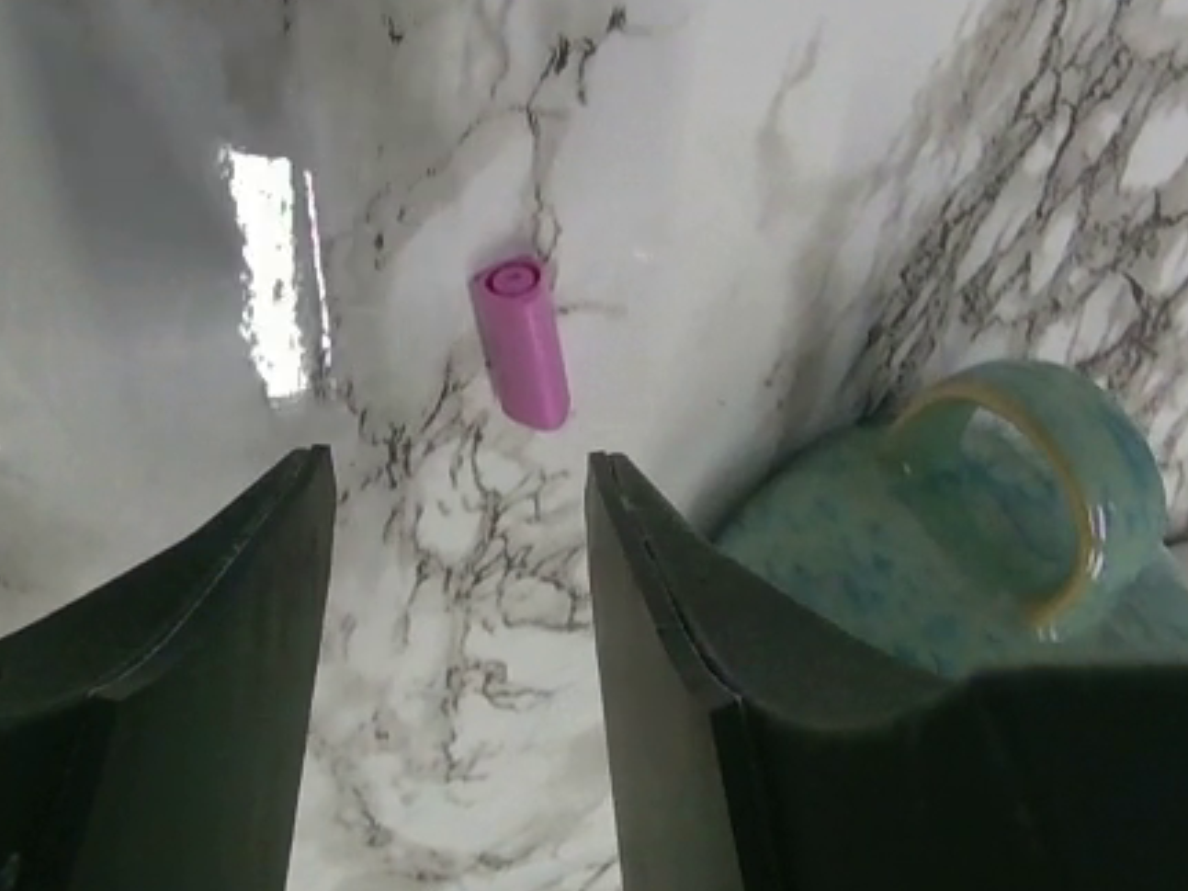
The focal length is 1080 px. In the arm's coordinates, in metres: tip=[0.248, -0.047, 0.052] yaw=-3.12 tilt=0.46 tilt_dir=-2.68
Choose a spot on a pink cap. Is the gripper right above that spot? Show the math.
Pink cap: at (511, 293)
Spot straight below the gripper: (367, 325)
Offset right in the image ≈ 0.023 m
Offset up in the image ≈ 0.005 m
Image right, in the arm's axes = (cos(yaw), sin(yaw)) = (cos(-3.12), sin(-3.12)) = (-1.000, -0.022)
Image up, in the arm's axes = (-sin(yaw), cos(yaw)) = (0.022, -1.000)
Move = offset right * image right + offset up * image up = 0.023 * (-1.000, -0.022) + 0.005 * (0.022, -1.000) = (-0.023, -0.006) m
Target = tip + move = (0.248, -0.047) + (-0.023, -0.006) = (0.225, -0.053) m
Length of the move = sqrt((-0.023)^2 + (-0.006)^2) = 0.024 m
Lined up (within 0.02 m)? 0.024 >= 0.02, so no
